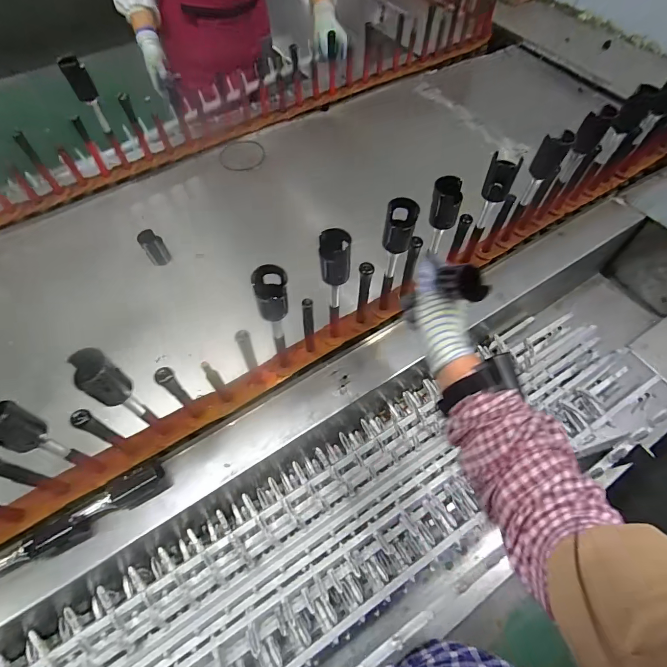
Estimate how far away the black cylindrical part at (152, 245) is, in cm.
78.2
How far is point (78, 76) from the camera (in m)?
0.720
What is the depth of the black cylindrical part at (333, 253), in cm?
50.7
